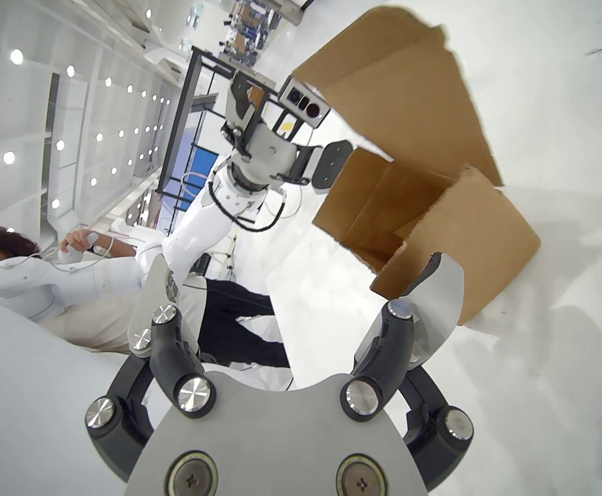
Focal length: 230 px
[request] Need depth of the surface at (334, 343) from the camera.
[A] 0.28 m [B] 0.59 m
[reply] [A] 0.28 m
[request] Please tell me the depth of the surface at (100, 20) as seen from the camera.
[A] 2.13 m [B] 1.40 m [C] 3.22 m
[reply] [C] 3.22 m
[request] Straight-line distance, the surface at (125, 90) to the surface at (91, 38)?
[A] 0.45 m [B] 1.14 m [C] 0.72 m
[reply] [B] 1.14 m
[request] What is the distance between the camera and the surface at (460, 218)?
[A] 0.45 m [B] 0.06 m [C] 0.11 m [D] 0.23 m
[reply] [C] 0.11 m
